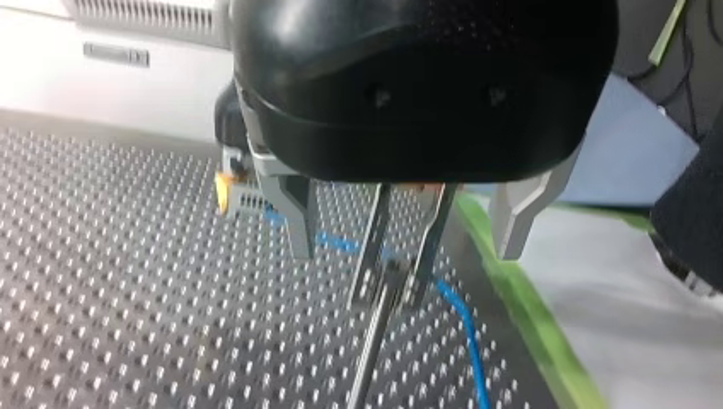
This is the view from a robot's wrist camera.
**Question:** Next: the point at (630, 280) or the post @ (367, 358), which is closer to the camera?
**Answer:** post @ (367, 358)

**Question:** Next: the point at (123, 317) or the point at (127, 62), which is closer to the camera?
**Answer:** point at (123, 317)

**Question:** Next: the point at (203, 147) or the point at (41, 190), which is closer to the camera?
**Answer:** point at (41, 190)

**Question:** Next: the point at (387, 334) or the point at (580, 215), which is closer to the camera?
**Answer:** point at (387, 334)

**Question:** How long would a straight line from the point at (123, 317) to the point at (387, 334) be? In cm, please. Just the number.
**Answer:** 17.8

